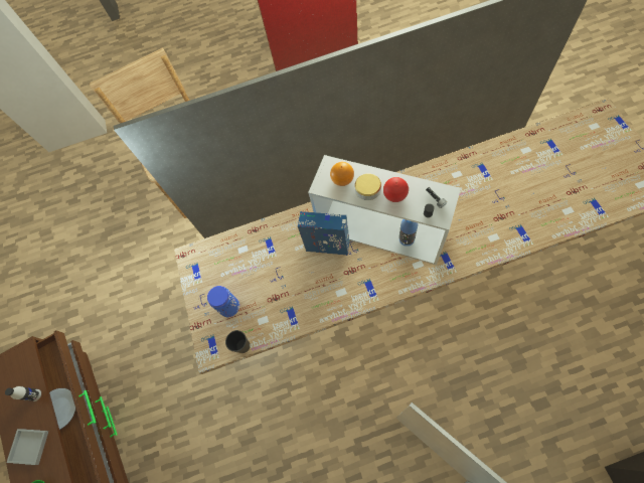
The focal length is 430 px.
Q1. depth of the cup at (237, 342)
A: 1.53 meters B: 2.43 meters
A1. A

Q2. How far is the can at (367, 186) from me, looking through this camera?
A: 1.37 meters B: 0.86 meters
A2. A

Q3. Check which of the jar at (223, 301) and the spot at pixel (400, 143) is farther from the camera.
A: the jar at (223, 301) B: the spot at pixel (400, 143)
A3. B

Q4. Find the distance between the spot at pixel (337, 358) and the camera.
A: 2.33 meters B: 1.09 meters
A4. A

Q5. Can you tell me which is farther away, the spot at pixel (552, 365) or the spot at pixel (351, 228)?
A: the spot at pixel (552, 365) B: the spot at pixel (351, 228)
A5. A

